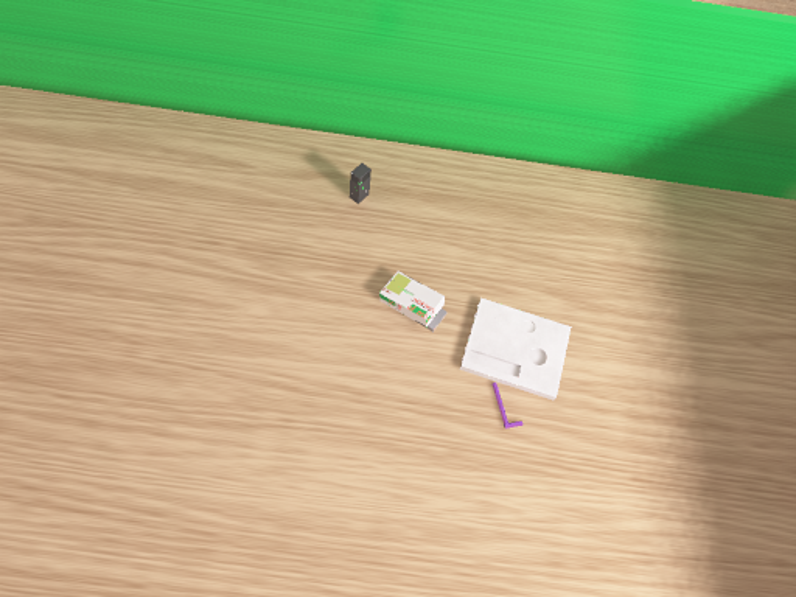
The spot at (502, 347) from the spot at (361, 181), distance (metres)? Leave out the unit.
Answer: 0.392
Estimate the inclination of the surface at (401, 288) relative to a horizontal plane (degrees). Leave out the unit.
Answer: 9
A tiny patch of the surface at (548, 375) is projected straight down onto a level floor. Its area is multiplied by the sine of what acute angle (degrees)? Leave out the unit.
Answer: 90
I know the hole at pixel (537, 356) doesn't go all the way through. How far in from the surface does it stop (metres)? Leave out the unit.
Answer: 0.009
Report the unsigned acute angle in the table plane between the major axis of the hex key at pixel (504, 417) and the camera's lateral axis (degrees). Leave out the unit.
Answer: 78
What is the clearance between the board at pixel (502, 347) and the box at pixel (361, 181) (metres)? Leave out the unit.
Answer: 0.298
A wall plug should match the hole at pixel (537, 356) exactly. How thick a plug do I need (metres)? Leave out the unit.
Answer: 0.032
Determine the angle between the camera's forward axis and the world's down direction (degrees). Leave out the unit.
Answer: 29
